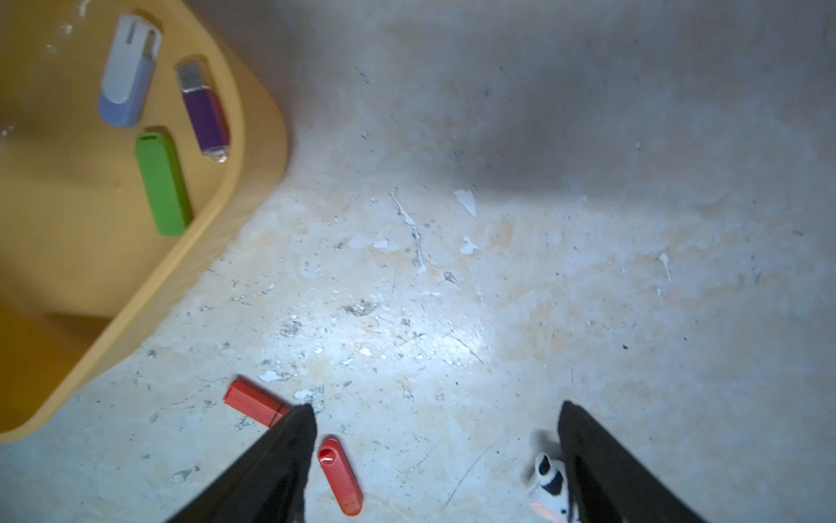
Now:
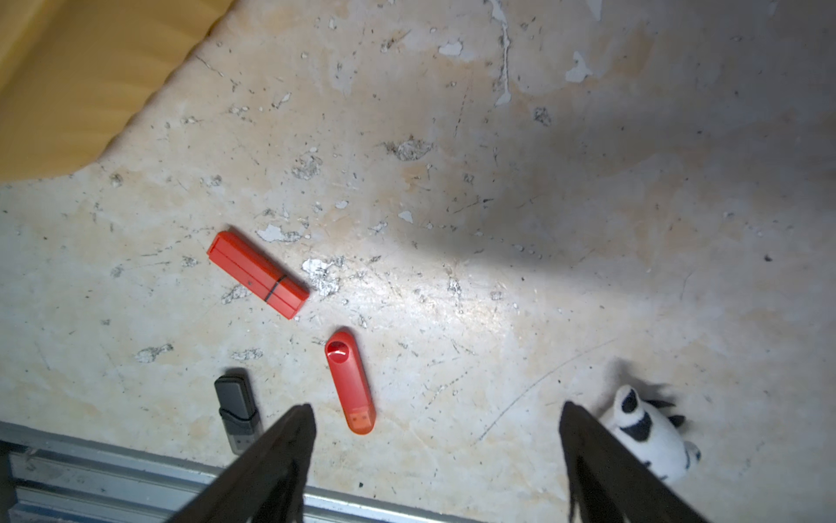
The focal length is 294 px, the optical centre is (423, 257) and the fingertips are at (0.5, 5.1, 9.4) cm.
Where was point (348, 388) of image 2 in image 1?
[338, 482]
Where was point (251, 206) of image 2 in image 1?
[253, 359]
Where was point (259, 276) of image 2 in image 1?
[262, 410]
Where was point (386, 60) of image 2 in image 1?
[338, 256]
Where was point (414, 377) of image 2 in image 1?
[388, 465]
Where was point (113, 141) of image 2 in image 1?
[151, 331]
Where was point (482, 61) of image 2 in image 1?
[403, 249]
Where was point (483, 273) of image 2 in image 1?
[427, 383]
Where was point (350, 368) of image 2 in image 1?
[338, 465]
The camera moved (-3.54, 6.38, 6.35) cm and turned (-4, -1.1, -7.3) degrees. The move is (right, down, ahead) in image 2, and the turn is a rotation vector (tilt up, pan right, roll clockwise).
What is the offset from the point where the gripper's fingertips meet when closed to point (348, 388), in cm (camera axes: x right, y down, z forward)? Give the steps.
In image 1: (338, 482)
Lens distortion: small, but non-square pixels can throw off triangulation
Estimated depth ≈ 17.4 cm
Right of the camera ≈ -4.5 cm
Down from the camera ≈ 7.3 cm
Offset = (right, down, depth) - fingertips = (-4.5, 7.3, 17.4) - (0.5, 5.1, 9.4) = (-5.0, 2.2, 8.0) cm
Between the fingers? no
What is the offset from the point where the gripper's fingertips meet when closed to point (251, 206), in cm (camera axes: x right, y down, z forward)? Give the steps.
In image 1: (253, 359)
Lens distortion: small, but non-square pixels can throw off triangulation
Estimated depth ≈ 15.7 cm
Right of the camera ≈ -9.2 cm
Down from the camera ≈ -2.5 cm
Offset = (right, down, depth) - fingertips = (-9.2, -2.5, 15.7) - (0.5, 5.1, 9.4) = (-9.7, -7.6, 6.3) cm
Between the fingers? no
